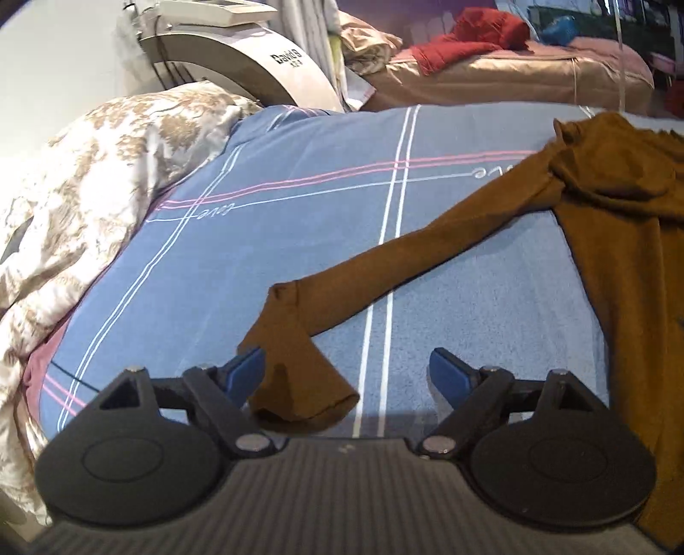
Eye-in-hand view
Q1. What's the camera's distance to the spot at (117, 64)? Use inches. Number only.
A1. 20.4

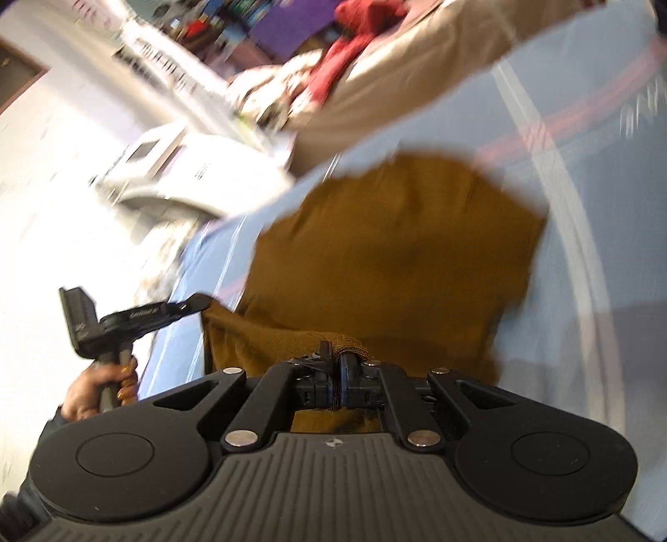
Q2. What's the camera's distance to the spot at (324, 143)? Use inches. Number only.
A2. 42.8

